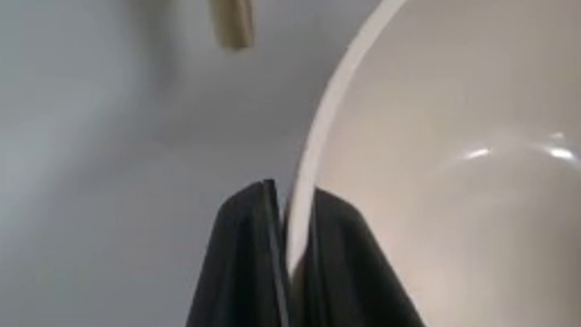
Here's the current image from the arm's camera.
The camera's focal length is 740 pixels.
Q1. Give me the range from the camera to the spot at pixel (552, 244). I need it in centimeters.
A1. 17.1 cm.

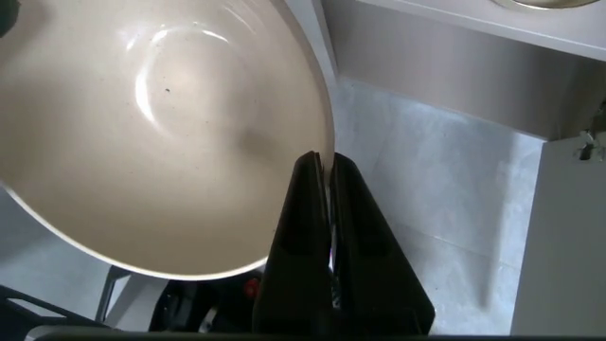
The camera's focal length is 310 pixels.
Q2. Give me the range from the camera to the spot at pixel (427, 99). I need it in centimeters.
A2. 55.6 cm.

